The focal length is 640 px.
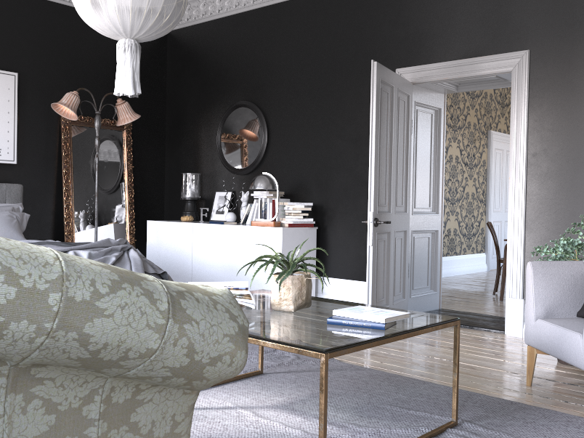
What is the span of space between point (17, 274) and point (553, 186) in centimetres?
517

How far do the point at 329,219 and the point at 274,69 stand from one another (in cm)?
198

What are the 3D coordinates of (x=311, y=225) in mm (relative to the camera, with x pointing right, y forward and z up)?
(211, 7023, -71)

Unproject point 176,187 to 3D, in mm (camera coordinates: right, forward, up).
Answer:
(-1605, 9004, 434)

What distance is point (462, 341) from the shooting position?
5396 mm

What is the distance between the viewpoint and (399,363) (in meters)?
4.62

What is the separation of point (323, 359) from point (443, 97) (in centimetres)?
503

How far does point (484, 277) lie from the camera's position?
10.5 metres

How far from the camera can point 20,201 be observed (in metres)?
7.53

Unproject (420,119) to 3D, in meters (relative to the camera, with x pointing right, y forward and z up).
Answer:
(1.34, 6.66, 1.04)

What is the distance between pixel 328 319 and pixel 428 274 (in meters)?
4.03

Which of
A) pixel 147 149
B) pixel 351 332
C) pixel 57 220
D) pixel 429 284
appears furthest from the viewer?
pixel 147 149

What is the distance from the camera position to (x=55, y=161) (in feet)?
26.2

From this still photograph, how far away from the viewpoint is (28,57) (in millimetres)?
7705

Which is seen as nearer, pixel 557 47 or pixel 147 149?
pixel 557 47

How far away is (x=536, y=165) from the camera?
18.2ft

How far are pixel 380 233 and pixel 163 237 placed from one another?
340 cm

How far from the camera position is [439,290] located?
6967 millimetres

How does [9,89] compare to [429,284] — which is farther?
[9,89]

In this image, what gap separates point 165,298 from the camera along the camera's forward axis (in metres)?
1.25

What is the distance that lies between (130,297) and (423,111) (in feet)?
19.3

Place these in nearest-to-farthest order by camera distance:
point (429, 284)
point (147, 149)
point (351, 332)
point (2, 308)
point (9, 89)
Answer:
point (2, 308) → point (351, 332) → point (429, 284) → point (9, 89) → point (147, 149)

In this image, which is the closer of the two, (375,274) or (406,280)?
(375,274)
